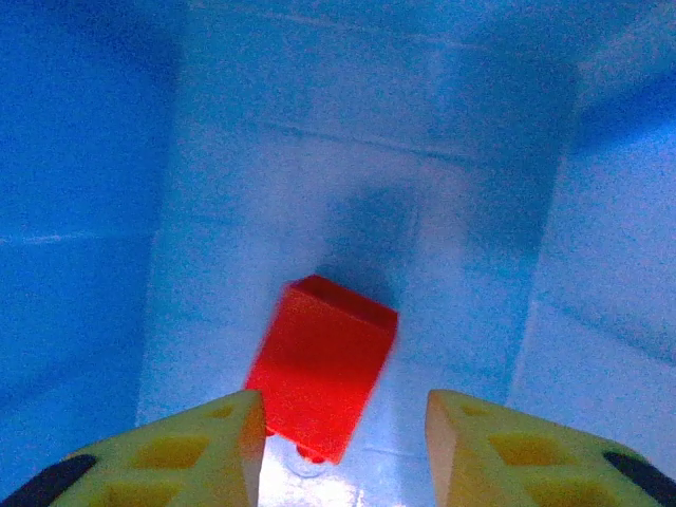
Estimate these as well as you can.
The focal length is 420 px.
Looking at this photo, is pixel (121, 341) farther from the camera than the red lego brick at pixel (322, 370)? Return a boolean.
True
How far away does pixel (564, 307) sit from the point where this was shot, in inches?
Estimated at 4.5in.
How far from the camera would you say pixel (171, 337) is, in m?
Around 0.142m.
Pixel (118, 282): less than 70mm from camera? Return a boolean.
False
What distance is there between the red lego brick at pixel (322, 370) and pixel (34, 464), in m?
Estimated: 0.074m.
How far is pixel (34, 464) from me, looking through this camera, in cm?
Roughly 10.1cm.
